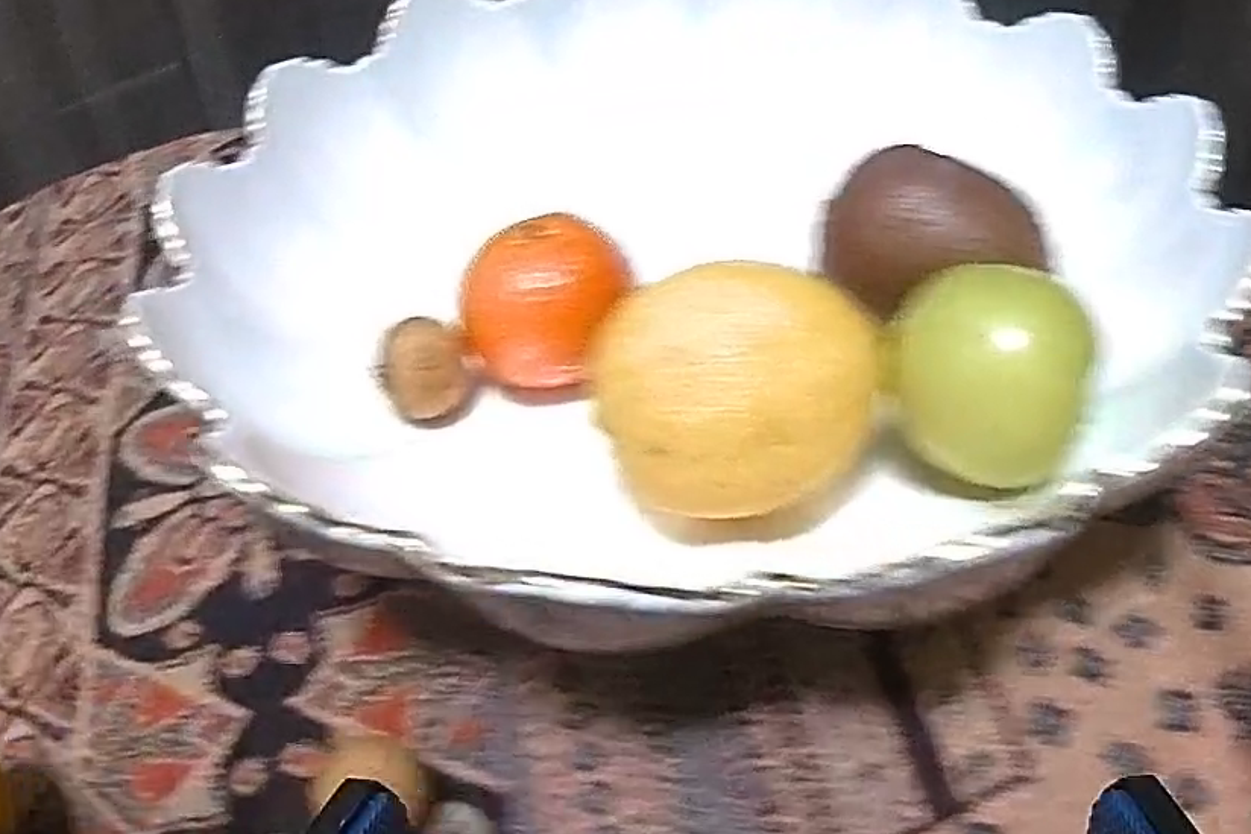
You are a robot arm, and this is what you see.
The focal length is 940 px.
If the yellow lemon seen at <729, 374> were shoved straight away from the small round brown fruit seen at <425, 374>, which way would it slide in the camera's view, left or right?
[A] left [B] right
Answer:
B
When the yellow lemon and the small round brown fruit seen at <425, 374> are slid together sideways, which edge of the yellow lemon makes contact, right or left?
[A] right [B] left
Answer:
B
